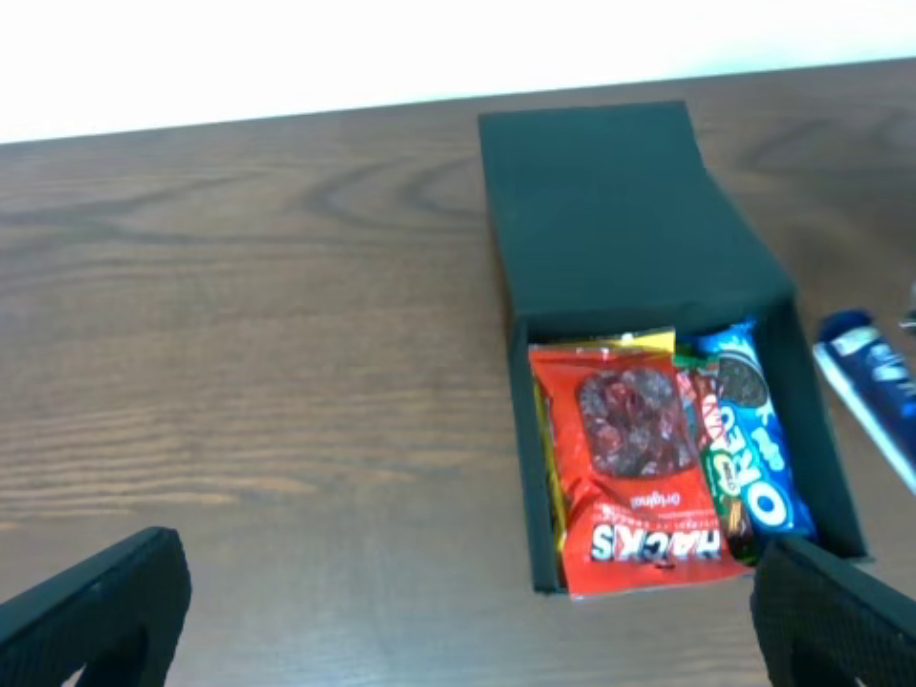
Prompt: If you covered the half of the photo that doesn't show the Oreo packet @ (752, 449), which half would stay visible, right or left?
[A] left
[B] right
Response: [B] right

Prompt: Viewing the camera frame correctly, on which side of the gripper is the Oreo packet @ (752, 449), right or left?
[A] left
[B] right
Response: [B] right

